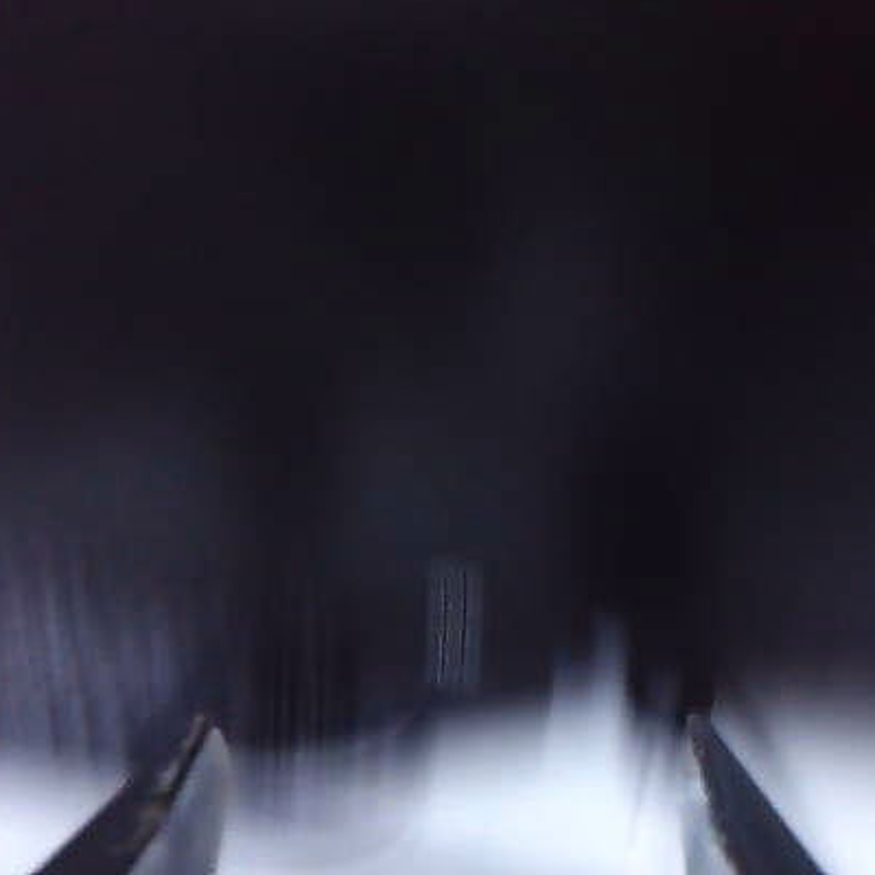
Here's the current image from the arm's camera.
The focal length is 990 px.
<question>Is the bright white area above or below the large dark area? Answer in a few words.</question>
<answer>Below the dark area</answer>
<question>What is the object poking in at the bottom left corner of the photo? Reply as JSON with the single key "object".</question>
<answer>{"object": "gripper finger"}</answer>
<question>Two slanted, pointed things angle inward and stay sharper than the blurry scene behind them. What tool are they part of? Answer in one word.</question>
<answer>Gripper</answer>
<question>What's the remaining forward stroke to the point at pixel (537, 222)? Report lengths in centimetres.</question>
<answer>23.2 cm</answer>
